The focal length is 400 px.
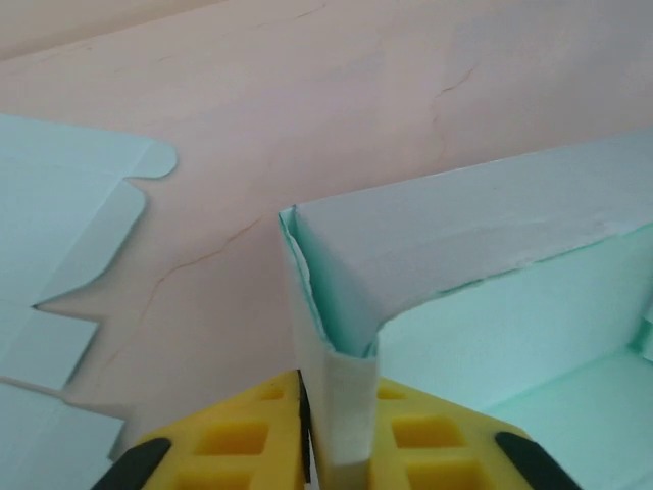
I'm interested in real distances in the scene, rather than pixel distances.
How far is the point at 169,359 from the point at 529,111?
30.3 cm

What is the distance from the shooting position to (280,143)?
29.3 centimetres

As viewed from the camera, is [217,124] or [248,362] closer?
[248,362]

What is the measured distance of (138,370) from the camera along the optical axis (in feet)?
0.672

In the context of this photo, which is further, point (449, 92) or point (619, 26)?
point (619, 26)

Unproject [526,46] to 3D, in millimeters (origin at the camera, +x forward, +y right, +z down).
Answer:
(352, 177, -175)

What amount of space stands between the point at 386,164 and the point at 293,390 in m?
0.220

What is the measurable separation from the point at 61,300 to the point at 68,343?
3.0cm

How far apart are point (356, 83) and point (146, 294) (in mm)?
229

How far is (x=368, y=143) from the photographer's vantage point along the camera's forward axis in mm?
290

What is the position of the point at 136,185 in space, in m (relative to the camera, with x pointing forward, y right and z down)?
(0.274, -0.131, -0.041)

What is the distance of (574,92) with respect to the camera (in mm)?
317

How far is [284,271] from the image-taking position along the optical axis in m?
0.235

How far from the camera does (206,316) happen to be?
22.0 centimetres

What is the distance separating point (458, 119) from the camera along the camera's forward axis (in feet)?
0.989

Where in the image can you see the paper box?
(490, 235)

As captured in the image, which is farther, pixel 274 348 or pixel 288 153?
pixel 288 153

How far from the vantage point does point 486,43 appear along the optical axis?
35.6 centimetres
